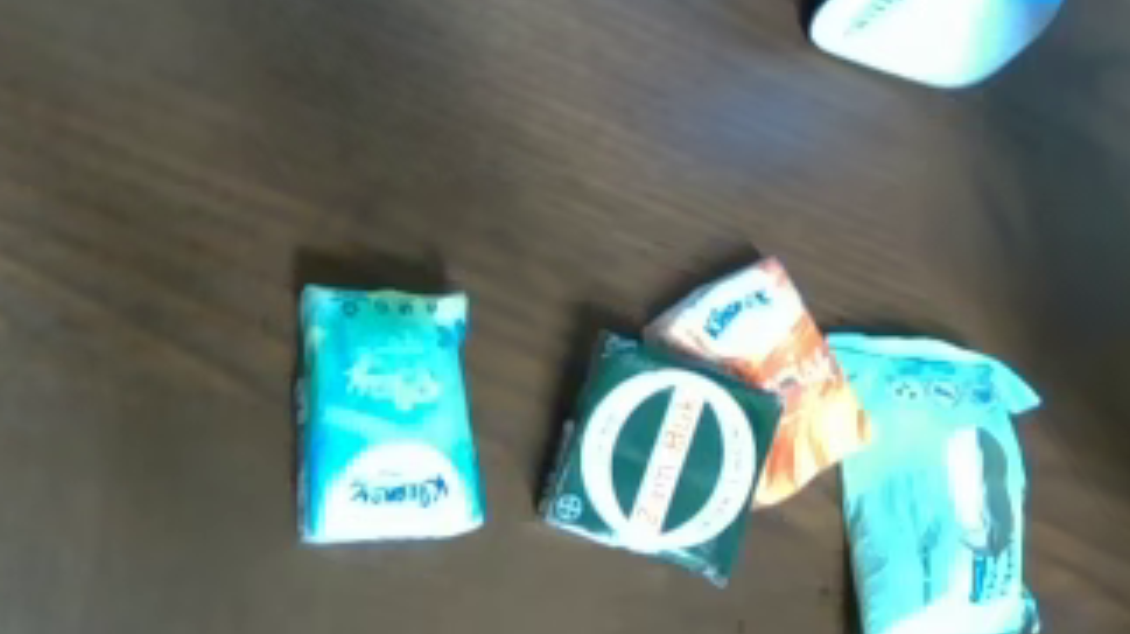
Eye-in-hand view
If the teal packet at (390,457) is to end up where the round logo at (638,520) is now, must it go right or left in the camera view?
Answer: right
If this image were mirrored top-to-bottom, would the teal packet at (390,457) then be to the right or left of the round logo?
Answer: left
